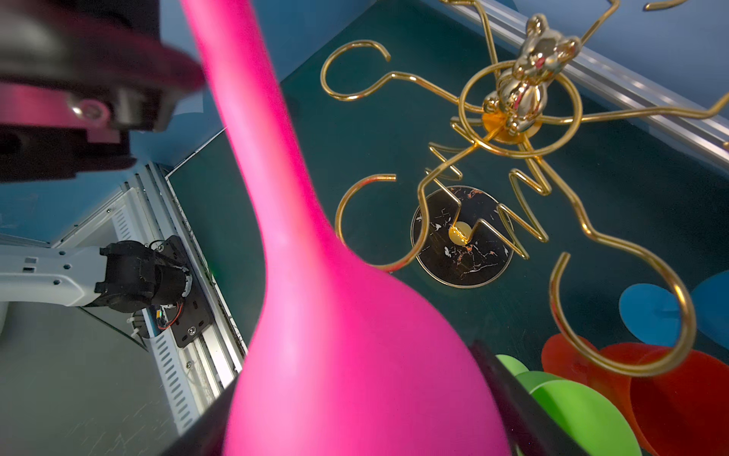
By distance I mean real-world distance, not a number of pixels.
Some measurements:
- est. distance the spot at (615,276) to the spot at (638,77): 27.0 centimeters
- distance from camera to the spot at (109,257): 35.0 centimeters
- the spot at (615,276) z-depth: 36.1 centimeters
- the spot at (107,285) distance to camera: 33.6 centimeters
